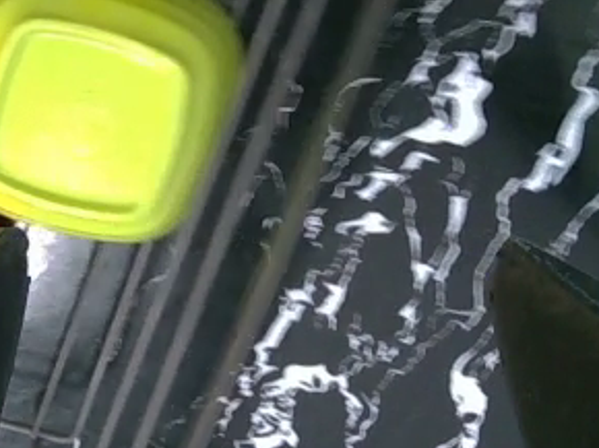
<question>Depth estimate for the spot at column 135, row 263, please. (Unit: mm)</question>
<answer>roughly 344 millimeters</answer>
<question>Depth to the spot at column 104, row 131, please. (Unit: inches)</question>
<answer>roughly 10.0 inches</answer>
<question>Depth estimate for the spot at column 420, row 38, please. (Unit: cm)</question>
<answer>roughly 33.6 centimeters</answer>
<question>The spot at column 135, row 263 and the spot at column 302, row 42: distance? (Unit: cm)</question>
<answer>roughly 11.7 centimeters</answer>
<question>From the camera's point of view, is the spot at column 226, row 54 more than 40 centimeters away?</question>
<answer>nope</answer>
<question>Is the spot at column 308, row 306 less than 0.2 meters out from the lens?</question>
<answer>nope</answer>
